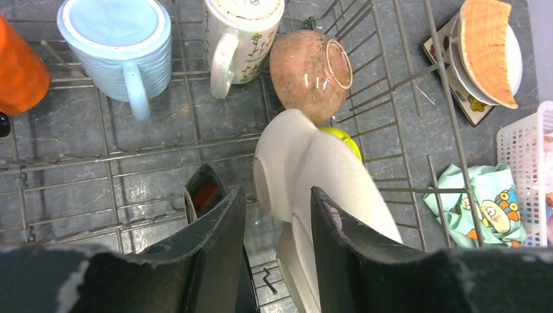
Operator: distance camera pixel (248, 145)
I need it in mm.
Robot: 439
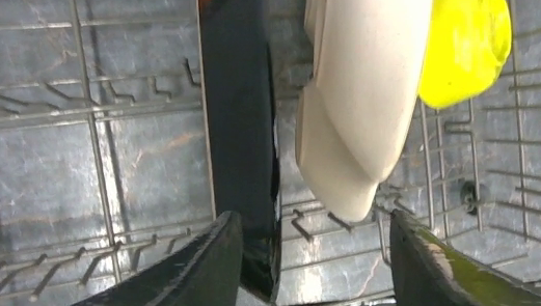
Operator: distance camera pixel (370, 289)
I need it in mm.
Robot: 436
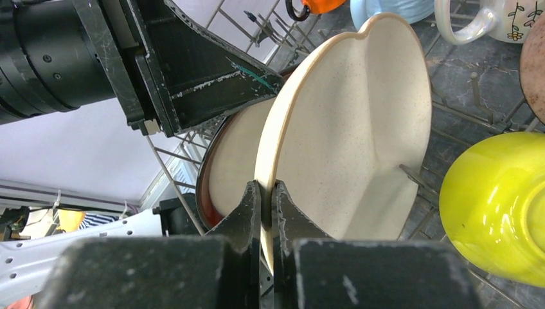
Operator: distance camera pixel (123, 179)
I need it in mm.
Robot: 658
